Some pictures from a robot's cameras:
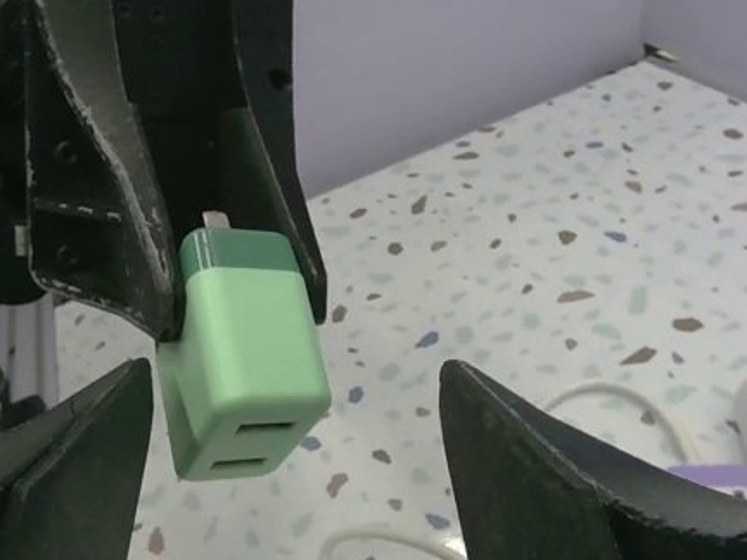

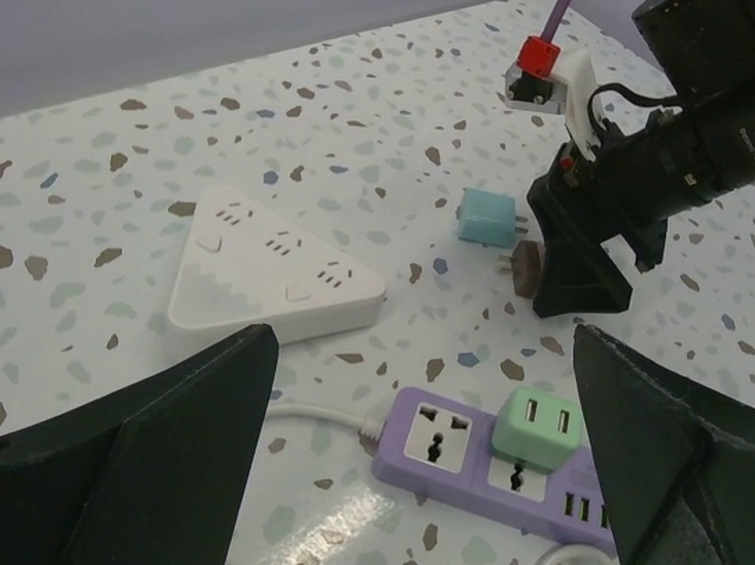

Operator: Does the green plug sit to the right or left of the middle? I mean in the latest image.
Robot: right
